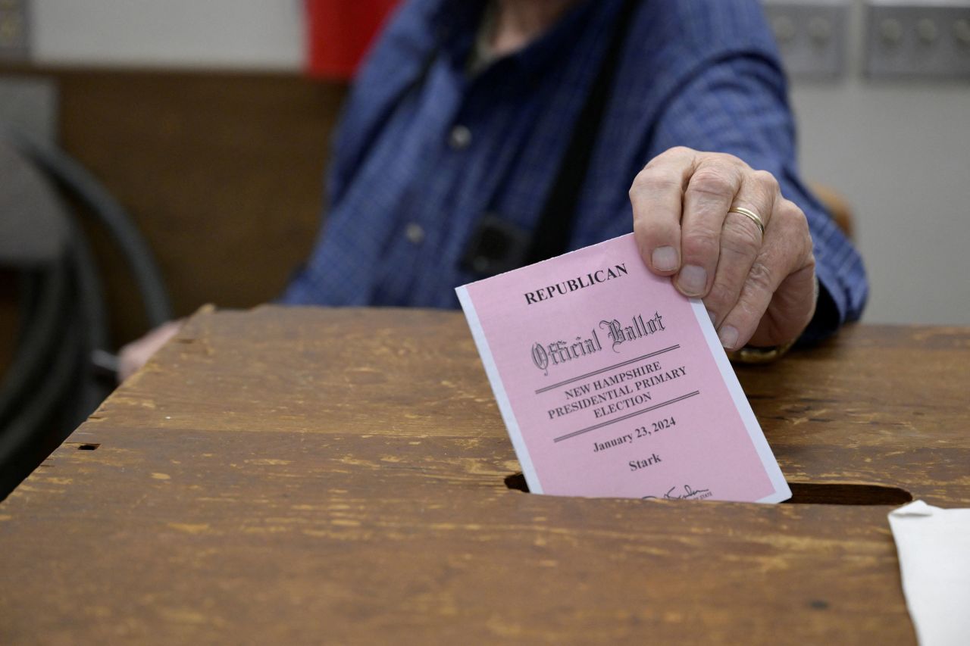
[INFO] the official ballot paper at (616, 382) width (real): 4 in
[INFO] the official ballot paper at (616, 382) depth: 23 in
